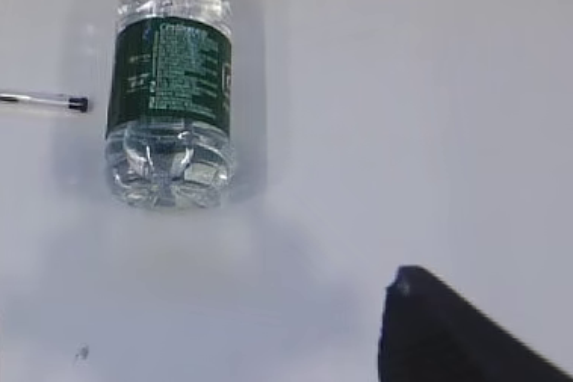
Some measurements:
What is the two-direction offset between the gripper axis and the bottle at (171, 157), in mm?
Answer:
1 millimeter to the left and 74 millimeters down
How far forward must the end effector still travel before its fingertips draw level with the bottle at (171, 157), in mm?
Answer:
201 millimeters
